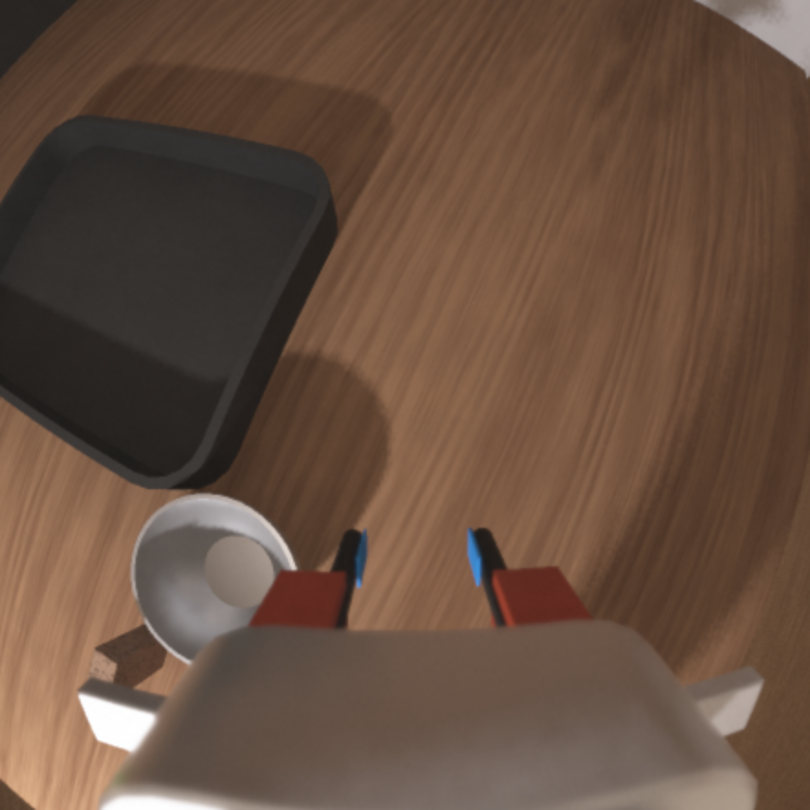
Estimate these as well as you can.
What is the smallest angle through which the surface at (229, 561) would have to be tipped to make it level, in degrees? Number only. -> 0
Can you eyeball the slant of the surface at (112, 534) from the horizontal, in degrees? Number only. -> 0
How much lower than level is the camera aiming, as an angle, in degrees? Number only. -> 80
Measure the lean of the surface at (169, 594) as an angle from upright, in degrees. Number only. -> 28
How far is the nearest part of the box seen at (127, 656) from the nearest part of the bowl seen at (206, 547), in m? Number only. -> 0.02
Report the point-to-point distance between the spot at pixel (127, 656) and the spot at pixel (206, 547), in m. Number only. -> 0.10
